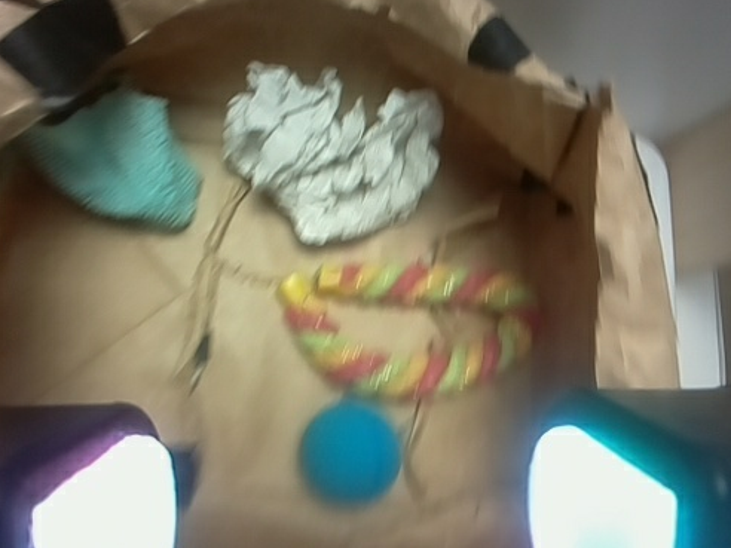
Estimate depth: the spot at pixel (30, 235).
approximately 0.202 m
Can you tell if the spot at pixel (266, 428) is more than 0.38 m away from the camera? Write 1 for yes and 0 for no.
0
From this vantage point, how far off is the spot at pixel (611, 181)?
approximately 0.148 m
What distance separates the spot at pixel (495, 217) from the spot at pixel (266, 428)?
approximately 0.146 m
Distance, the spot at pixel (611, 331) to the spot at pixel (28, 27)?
approximately 0.191 m
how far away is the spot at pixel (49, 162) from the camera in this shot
approximately 0.186 m
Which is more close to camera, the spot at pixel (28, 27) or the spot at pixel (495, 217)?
the spot at pixel (28, 27)
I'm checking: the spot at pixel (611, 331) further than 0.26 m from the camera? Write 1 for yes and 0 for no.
0
